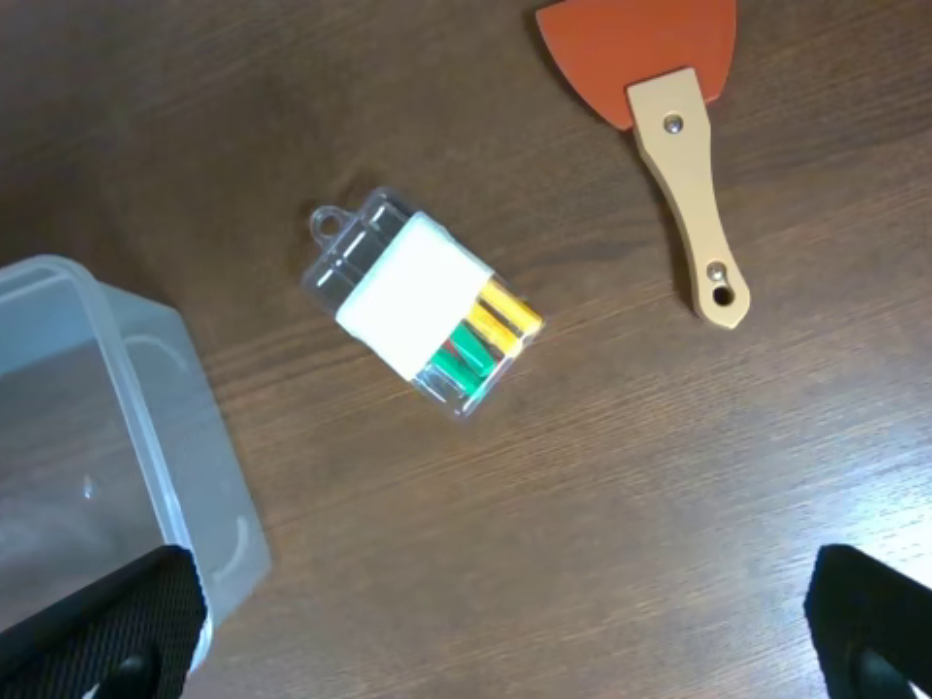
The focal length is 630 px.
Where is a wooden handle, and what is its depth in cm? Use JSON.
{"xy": [668, 98], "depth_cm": 31.3}
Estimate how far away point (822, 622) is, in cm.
9.1
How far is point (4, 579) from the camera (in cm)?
37.2
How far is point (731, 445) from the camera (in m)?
0.327
